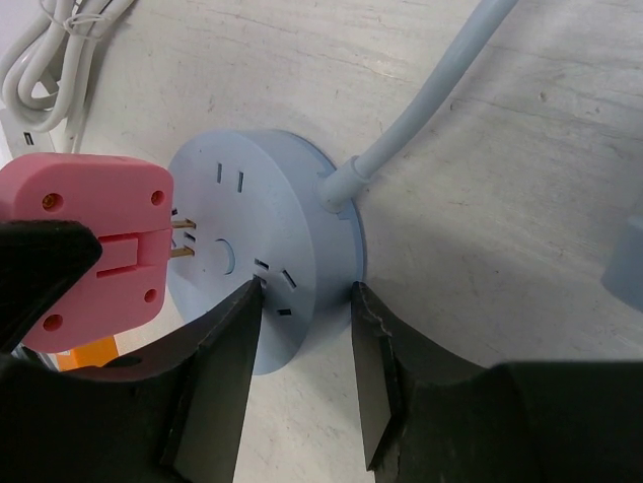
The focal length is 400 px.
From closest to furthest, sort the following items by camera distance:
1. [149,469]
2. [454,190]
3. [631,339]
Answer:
[149,469], [631,339], [454,190]

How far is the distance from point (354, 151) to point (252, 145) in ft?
0.12

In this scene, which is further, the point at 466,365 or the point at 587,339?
the point at 587,339

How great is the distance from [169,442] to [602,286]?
0.11m

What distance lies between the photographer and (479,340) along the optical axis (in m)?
0.13

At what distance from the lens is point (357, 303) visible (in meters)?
0.12

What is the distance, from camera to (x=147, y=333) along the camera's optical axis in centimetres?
28.6

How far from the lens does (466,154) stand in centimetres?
12.2

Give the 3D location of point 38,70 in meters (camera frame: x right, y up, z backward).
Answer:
(-0.175, 0.105, -0.244)

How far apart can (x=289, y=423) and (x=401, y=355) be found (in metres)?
0.14

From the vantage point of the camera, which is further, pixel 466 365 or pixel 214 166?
pixel 214 166

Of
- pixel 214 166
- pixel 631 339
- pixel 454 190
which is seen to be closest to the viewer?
pixel 631 339

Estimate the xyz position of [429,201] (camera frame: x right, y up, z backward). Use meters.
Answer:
(0.036, 0.013, -0.133)

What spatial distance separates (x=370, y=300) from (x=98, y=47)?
25.5cm

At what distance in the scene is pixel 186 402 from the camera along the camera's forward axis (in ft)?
0.22

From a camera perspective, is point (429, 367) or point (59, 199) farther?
point (59, 199)

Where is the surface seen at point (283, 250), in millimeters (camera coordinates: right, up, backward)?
(-13, -3, -141)

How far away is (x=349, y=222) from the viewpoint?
14.6cm

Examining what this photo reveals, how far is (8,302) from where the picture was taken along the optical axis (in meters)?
0.11

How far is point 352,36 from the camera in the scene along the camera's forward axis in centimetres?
14.0

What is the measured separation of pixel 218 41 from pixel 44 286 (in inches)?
5.16

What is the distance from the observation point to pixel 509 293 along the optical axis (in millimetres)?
121

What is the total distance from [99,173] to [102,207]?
0.037 feet
